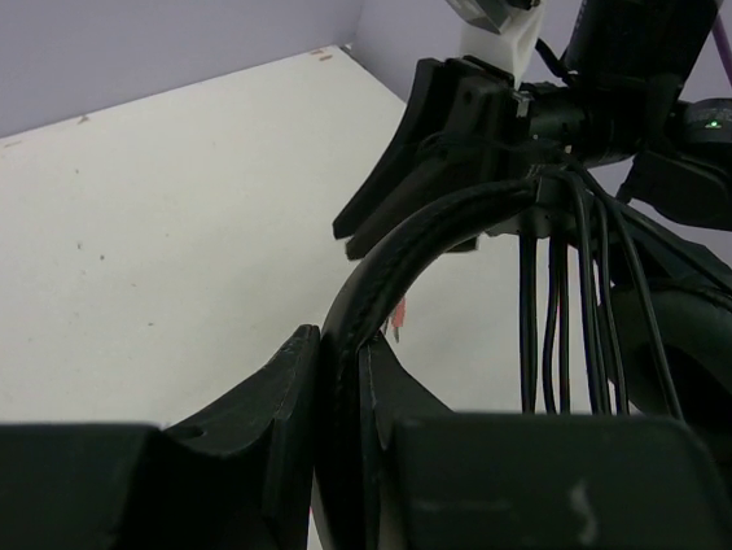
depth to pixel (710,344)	0.170 metres
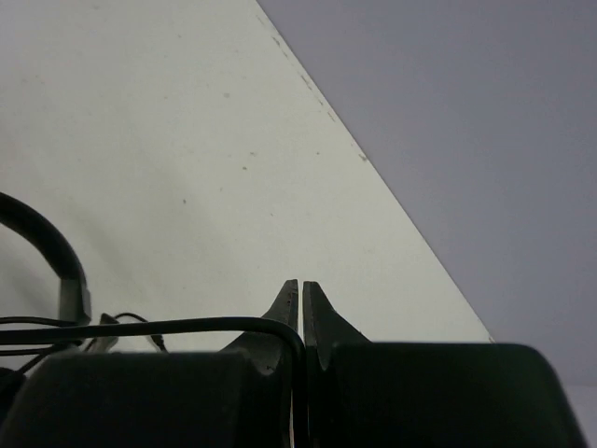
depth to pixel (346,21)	0.506 metres
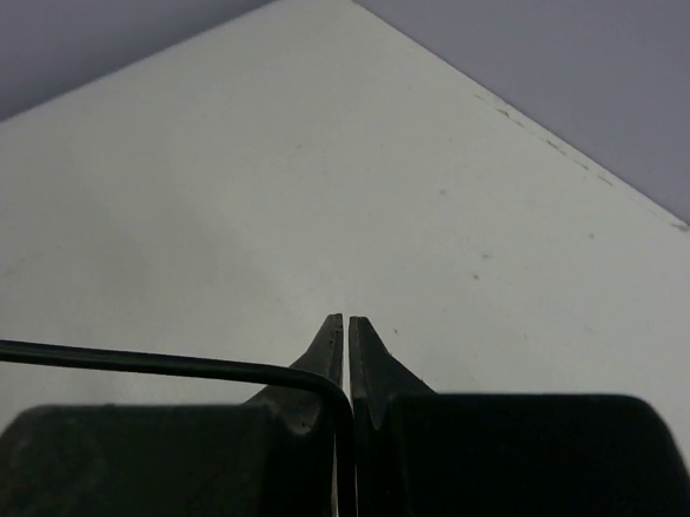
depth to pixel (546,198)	0.482 metres
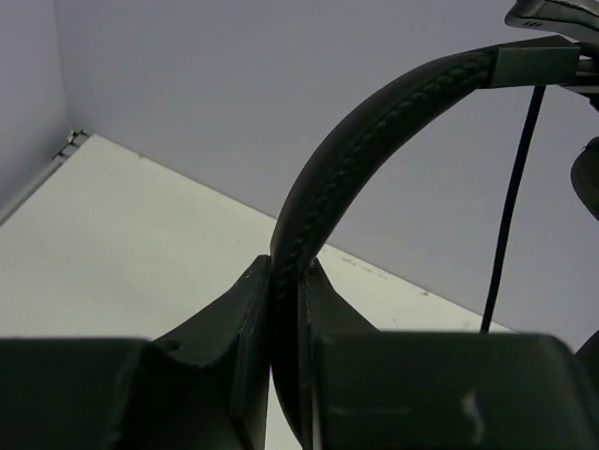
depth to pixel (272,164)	0.670 metres
